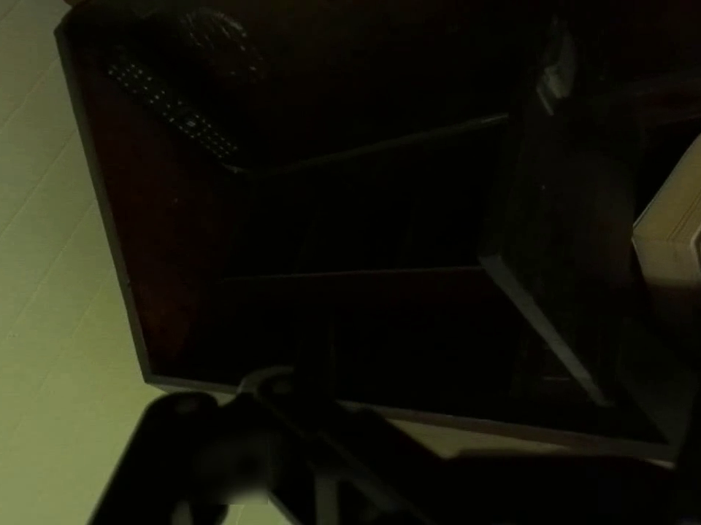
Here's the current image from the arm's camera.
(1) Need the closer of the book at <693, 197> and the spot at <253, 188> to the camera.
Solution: The book at <693, 197>.
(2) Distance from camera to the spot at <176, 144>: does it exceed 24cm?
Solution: Yes.
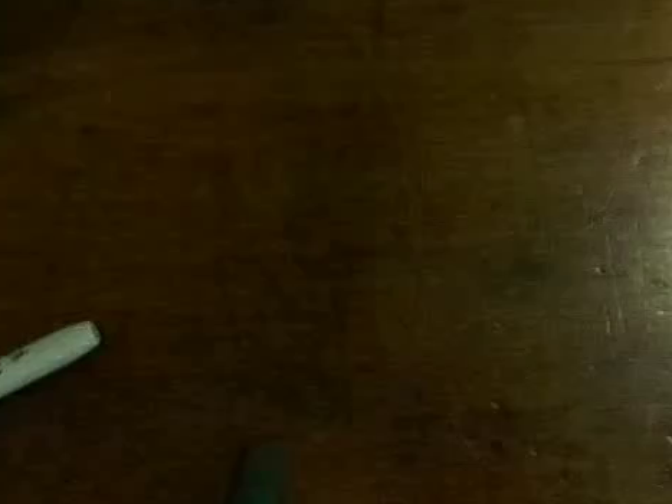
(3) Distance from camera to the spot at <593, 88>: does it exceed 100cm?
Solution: No.
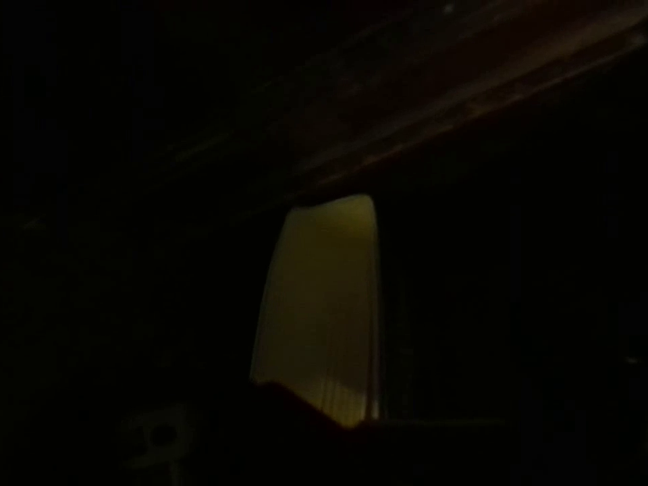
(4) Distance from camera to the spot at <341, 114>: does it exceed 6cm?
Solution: Yes.
